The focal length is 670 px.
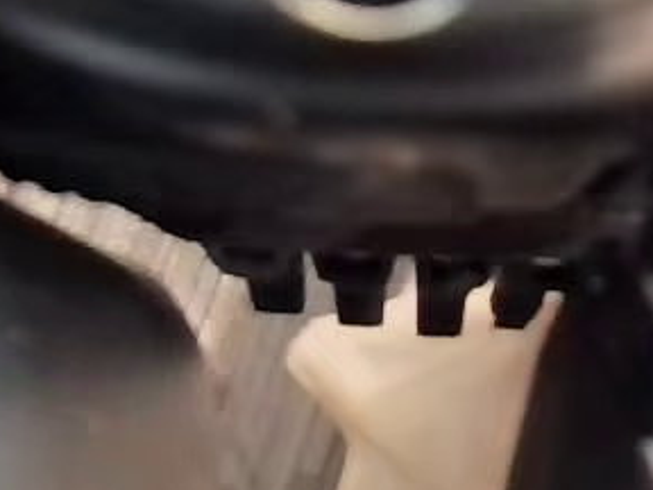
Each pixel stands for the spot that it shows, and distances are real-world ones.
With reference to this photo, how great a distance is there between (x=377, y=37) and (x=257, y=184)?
1.8cm

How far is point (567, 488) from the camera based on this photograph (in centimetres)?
6.0

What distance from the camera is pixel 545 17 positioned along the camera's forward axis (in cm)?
4.8

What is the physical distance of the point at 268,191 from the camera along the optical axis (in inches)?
2.48

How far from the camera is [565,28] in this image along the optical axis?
48mm

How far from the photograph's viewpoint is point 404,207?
0.06 meters

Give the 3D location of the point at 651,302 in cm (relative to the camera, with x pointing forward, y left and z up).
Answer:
(5.5, -2.8, -0.5)

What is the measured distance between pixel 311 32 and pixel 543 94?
0.056ft

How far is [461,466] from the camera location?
164 millimetres

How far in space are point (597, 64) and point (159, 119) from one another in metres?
0.03

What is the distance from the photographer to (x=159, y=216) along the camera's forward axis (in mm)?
74

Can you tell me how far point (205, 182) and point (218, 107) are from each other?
1.1cm

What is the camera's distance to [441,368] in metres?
0.17

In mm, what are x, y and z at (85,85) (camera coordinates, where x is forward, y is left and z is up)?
(55, 18, 11)

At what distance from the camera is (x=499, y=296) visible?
0.311ft

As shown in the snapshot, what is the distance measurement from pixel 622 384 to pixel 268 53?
40mm

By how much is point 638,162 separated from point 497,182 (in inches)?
0.45

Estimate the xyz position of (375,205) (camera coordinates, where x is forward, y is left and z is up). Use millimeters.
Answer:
(63, -5, 3)
